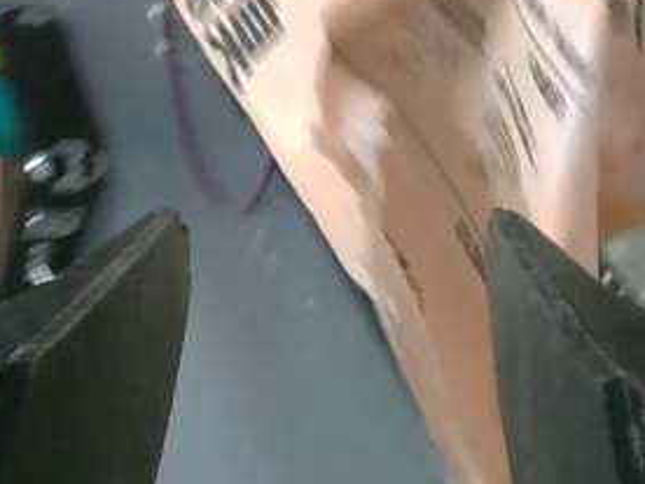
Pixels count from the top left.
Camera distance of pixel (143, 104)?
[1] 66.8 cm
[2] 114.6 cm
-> 1
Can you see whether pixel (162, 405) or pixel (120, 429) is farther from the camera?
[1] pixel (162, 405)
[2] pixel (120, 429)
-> 1
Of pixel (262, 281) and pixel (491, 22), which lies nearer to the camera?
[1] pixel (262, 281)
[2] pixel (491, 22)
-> 2
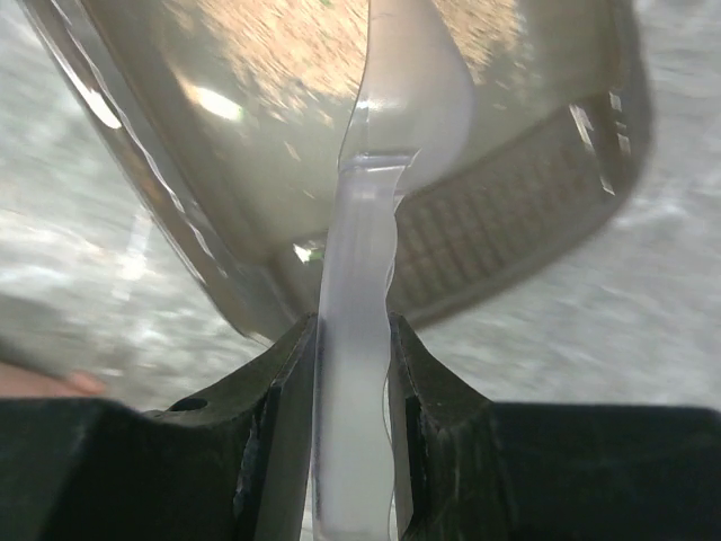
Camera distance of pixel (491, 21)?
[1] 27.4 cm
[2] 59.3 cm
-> 1
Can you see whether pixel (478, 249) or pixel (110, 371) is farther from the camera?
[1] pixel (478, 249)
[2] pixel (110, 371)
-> 2
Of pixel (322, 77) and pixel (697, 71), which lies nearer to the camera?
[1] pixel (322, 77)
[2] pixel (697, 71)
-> 1
